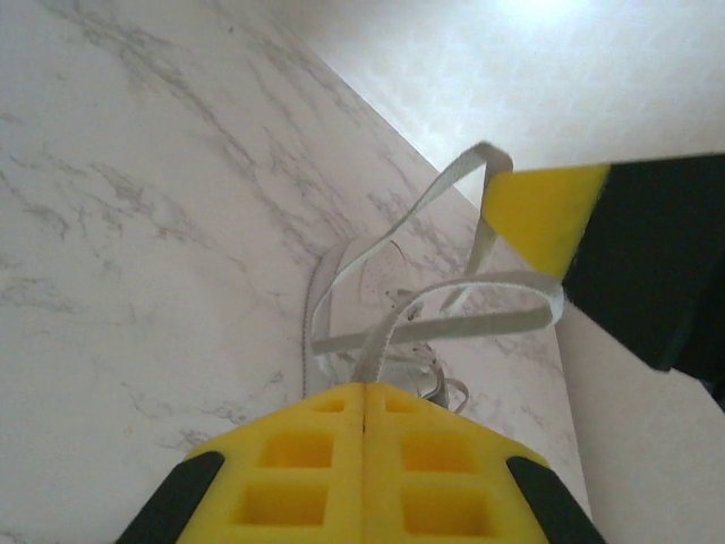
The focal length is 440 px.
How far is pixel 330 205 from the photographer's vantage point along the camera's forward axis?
1.586ft

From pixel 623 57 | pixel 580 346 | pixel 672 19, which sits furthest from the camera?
pixel 580 346

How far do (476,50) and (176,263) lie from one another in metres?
0.454

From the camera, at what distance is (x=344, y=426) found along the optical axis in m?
0.073

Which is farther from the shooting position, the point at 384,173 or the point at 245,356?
the point at 384,173

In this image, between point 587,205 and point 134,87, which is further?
point 134,87

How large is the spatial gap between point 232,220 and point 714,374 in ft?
1.110

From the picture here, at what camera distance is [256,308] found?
363mm

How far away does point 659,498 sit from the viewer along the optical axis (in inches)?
27.38

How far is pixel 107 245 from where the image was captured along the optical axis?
29.1 centimetres

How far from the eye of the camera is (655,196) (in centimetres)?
10.6

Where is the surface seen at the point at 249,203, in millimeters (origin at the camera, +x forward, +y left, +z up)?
(398, 100, 60)

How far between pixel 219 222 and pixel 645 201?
0.319 meters

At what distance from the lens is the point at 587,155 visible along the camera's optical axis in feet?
2.238

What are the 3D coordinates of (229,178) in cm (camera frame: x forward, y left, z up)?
(39.0, 11.6, 8.1)

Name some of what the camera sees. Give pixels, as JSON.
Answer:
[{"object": "laces", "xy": [454, 325]}]

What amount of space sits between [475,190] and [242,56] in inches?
17.70

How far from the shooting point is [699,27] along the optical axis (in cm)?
51.0
